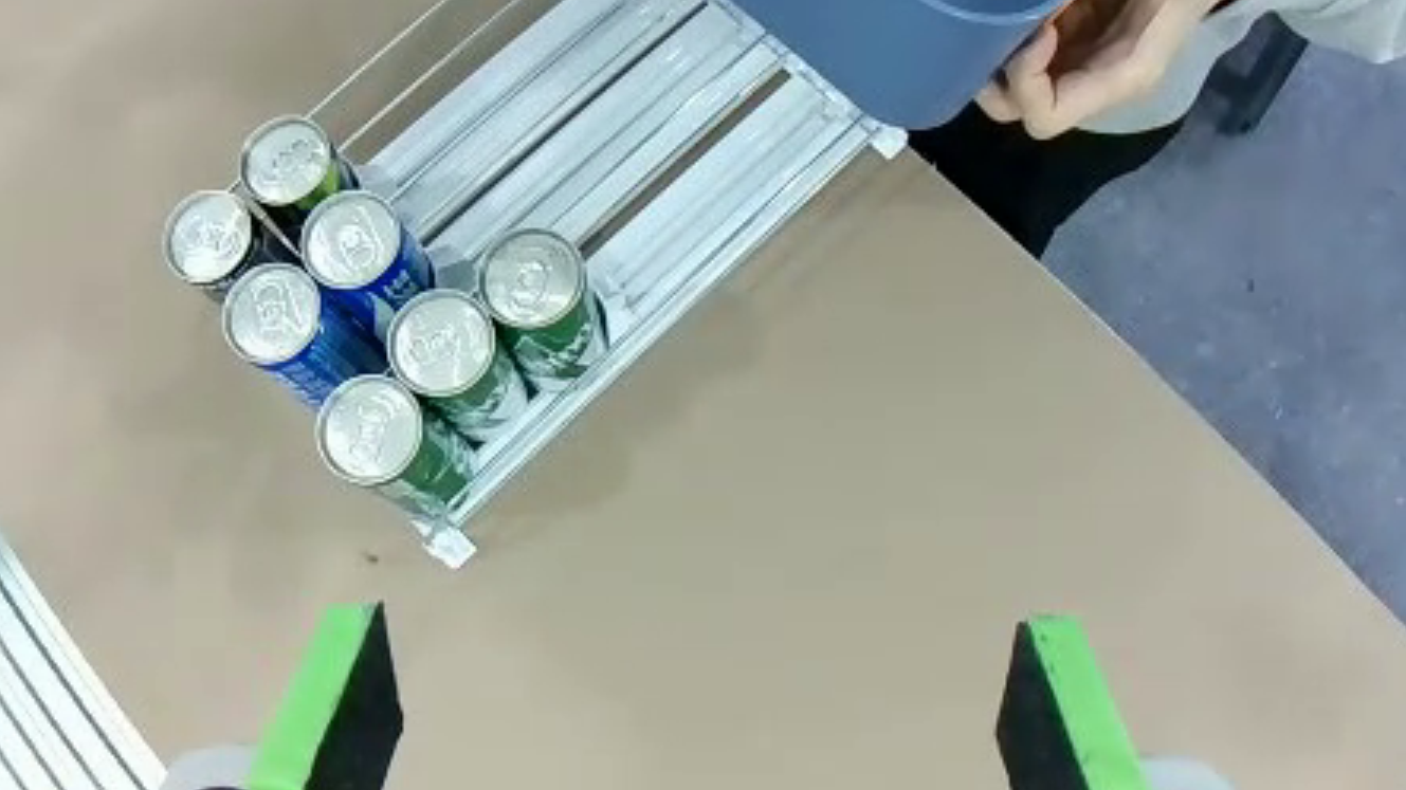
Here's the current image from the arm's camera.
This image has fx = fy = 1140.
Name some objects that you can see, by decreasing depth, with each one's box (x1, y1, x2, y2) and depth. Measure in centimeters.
green soda can: [241, 117, 359, 244], 57.5 cm
black soda can: [162, 190, 286, 301], 56.2 cm
blue soda can: [302, 190, 435, 339], 54.2 cm
green soda can: [479, 228, 609, 387], 53.5 cm
blue soda can: [222, 263, 387, 406], 53.3 cm
green soda can: [387, 289, 530, 441], 52.7 cm
green soda can: [317, 374, 473, 517], 51.4 cm

